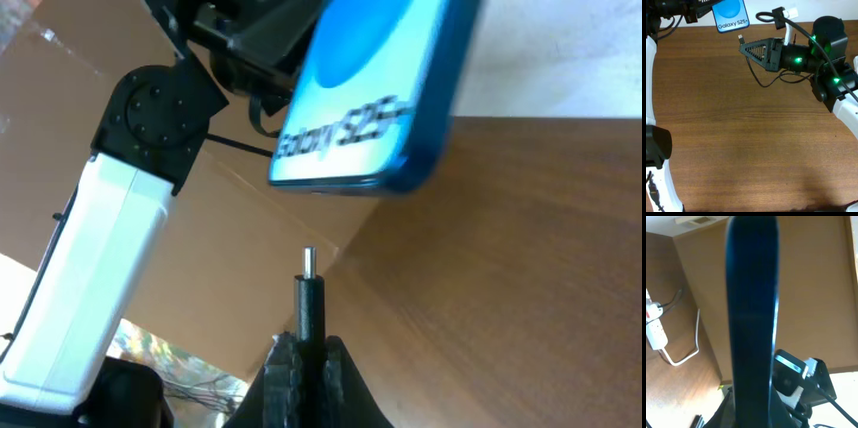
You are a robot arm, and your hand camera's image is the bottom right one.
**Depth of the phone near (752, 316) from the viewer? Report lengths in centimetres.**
4.8 centimetres

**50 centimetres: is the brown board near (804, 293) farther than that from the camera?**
Yes

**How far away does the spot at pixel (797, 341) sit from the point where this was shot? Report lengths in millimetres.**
960 millimetres

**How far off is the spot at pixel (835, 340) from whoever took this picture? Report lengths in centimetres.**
92.5 centimetres

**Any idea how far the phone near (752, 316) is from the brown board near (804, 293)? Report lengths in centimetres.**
88.3 centimetres

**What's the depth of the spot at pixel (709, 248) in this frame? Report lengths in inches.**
36.2 inches

